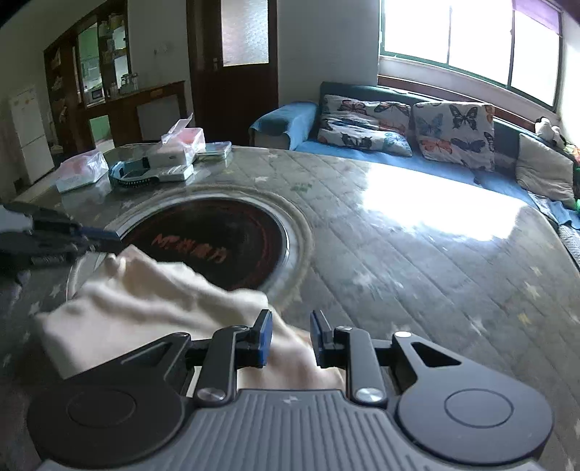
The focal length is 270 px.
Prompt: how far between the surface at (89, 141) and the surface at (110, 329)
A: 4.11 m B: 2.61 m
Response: A

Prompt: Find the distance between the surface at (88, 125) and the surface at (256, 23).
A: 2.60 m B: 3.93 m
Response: A

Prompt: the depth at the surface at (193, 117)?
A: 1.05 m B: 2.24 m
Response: B

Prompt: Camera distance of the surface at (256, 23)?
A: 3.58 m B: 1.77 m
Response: B

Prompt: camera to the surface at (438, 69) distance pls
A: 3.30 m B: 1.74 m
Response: B

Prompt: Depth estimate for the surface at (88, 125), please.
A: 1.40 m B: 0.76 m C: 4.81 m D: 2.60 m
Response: D

